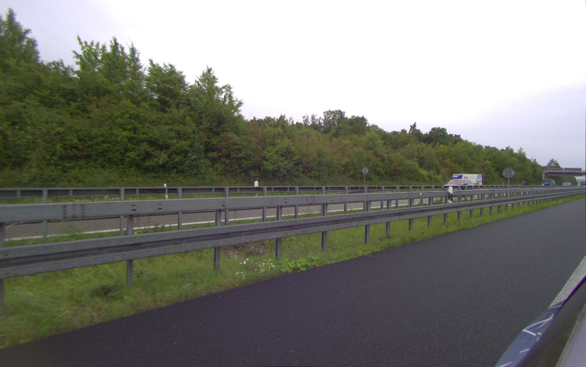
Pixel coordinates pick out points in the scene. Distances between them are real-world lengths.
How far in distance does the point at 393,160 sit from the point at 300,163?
15.7 m

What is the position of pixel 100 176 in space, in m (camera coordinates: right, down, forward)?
(-11.26, -0.23, 18.14)

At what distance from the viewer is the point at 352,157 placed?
35443mm

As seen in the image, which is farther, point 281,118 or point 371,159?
point 371,159

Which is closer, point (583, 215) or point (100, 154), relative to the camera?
point (583, 215)

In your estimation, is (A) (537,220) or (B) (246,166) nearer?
(A) (537,220)

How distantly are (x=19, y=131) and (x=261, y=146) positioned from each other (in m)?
15.8

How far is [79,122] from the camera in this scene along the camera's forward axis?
1776 centimetres

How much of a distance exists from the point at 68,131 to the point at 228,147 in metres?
10.9

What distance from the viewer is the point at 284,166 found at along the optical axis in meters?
27.9

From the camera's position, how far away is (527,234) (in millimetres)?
8649

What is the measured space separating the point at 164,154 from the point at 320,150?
16090 mm

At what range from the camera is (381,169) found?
1487 inches

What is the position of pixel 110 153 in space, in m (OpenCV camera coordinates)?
(-10.97, -1.55, 18.67)

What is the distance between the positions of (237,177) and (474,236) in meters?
19.3

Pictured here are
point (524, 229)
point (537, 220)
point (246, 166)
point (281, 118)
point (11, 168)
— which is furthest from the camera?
point (281, 118)

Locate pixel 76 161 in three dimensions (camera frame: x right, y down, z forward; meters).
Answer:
(-12.53, -1.05, 17.87)

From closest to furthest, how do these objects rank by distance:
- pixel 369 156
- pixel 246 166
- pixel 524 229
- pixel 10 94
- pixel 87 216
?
pixel 87 216 < pixel 524 229 < pixel 10 94 < pixel 246 166 < pixel 369 156

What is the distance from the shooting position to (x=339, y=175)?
110 feet

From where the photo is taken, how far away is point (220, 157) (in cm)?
2545

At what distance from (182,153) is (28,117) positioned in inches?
340

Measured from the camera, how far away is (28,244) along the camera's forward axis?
18.5 feet

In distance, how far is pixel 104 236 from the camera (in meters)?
6.84
